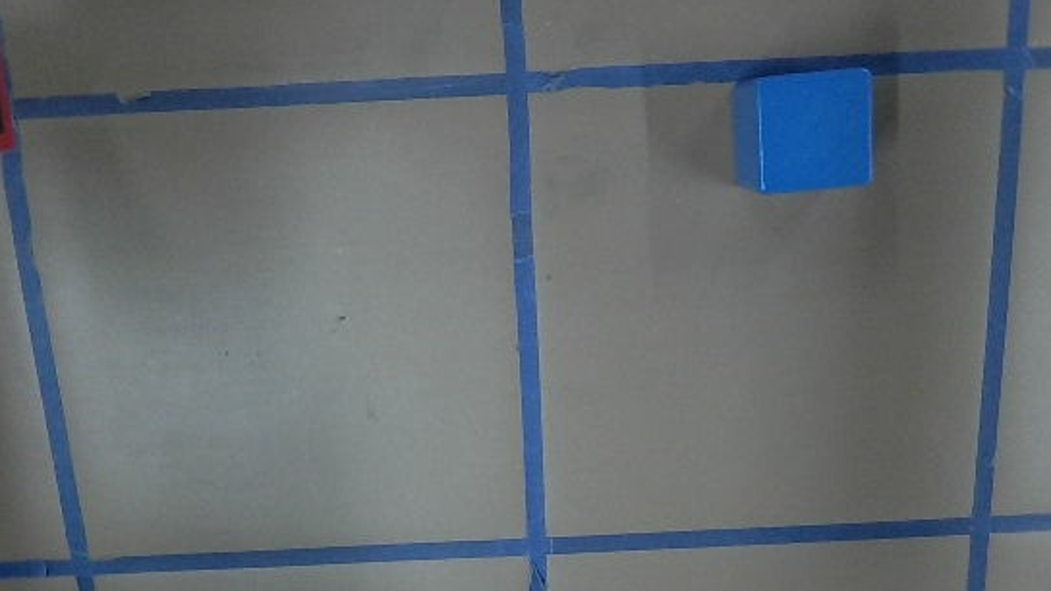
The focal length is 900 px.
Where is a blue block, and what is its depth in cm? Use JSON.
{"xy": [800, 124], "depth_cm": 38.5}
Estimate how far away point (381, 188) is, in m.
0.44
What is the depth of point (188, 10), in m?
0.42
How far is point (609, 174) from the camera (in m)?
0.44
